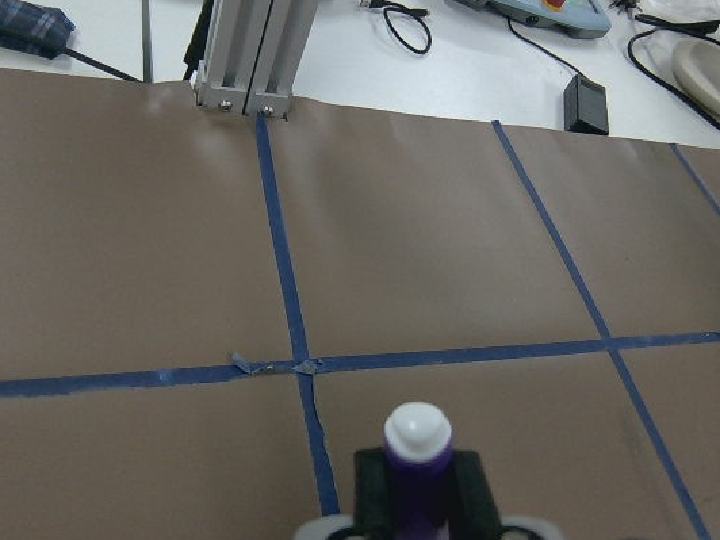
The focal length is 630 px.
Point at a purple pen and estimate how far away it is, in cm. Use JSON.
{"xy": [416, 428], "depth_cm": 14.4}
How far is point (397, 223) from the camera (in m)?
0.472
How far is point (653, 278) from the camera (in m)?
0.542
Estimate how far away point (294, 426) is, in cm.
35.0
